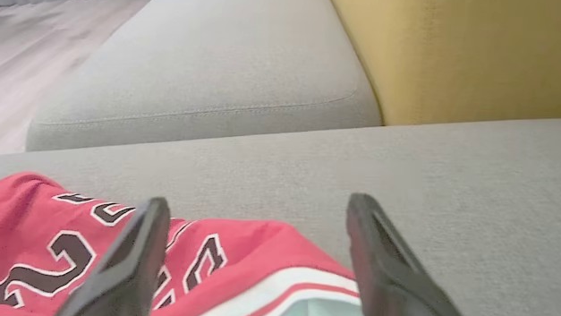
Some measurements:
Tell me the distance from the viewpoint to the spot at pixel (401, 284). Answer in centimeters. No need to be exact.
8 cm
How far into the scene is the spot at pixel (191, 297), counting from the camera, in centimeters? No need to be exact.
19 cm
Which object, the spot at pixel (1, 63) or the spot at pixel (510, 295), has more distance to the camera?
the spot at pixel (1, 63)
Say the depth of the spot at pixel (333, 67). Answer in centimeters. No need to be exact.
72 cm
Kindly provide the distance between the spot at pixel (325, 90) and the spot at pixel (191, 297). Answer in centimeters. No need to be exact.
51 cm
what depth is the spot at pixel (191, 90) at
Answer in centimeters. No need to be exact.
67 cm
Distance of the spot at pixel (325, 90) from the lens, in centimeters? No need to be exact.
66 cm
